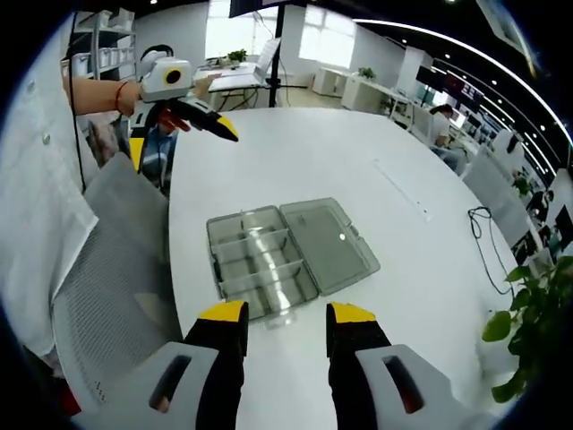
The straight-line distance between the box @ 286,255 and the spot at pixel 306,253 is 1.5 in.
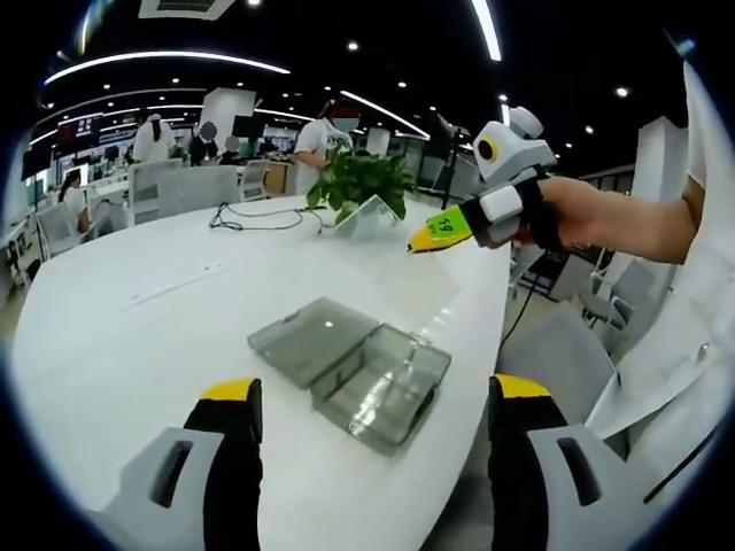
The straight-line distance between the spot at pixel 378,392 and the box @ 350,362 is 2.1 in.
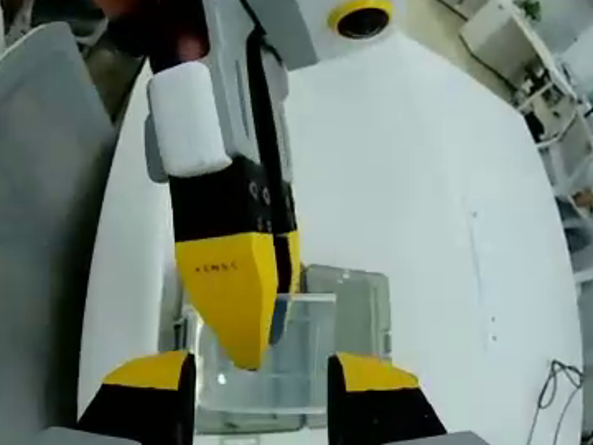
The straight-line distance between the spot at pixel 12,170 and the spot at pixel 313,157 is 13.8 in.
